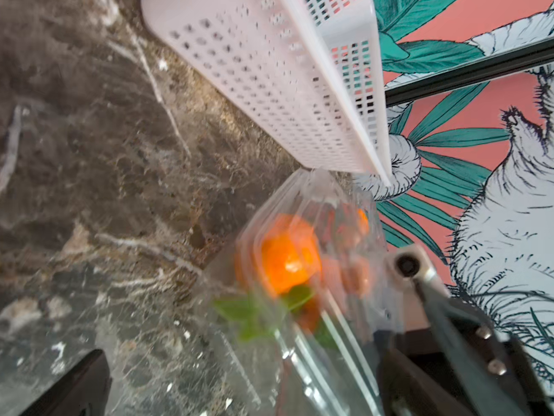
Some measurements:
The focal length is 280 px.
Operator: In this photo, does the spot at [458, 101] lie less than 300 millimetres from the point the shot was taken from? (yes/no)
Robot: no
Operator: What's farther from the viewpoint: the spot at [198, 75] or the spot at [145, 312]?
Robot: the spot at [198, 75]
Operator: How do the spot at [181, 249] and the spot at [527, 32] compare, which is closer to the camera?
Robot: the spot at [181, 249]
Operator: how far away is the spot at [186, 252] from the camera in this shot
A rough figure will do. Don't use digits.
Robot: one hundred ninety-one millimetres
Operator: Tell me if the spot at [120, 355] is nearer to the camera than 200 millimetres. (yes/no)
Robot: yes
